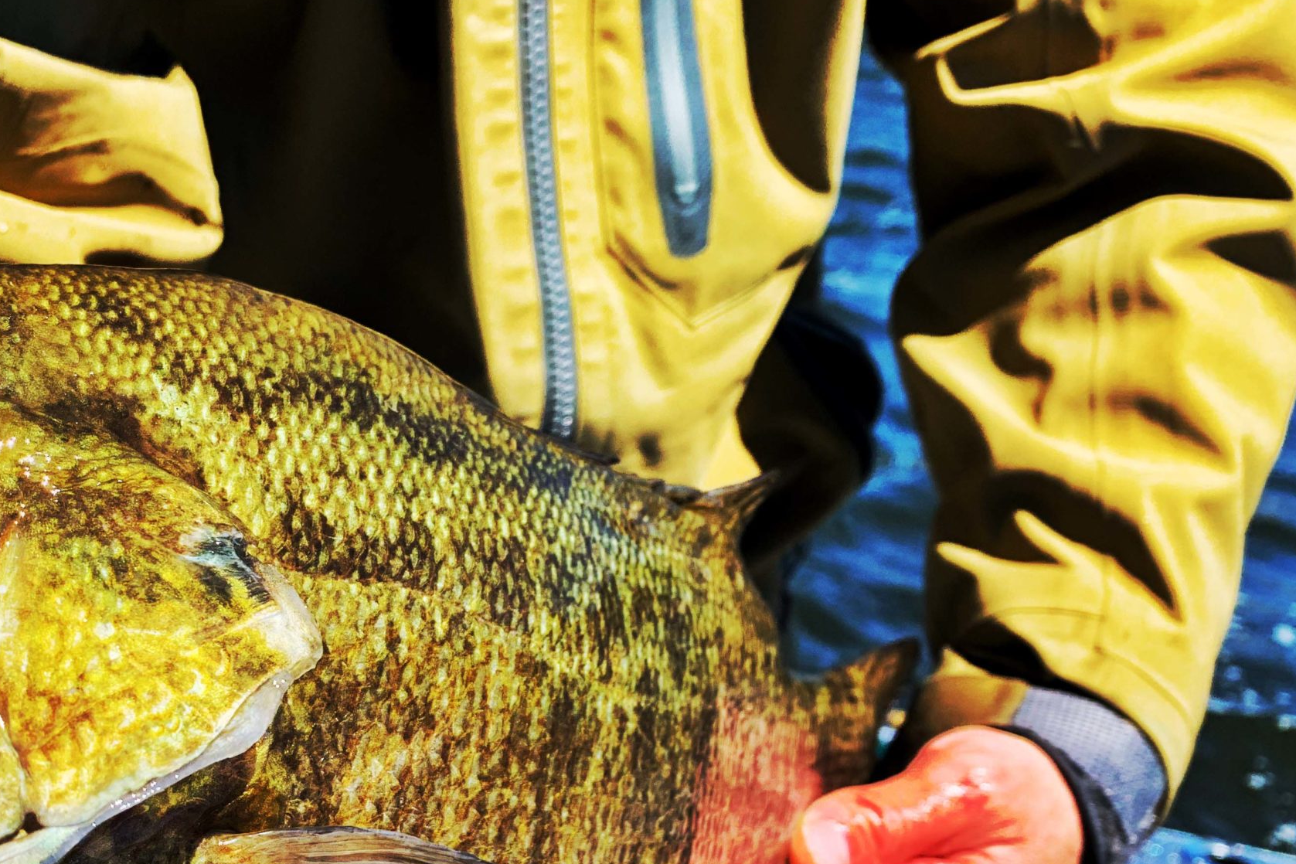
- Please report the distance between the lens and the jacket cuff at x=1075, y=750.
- Estimated at 659 mm.
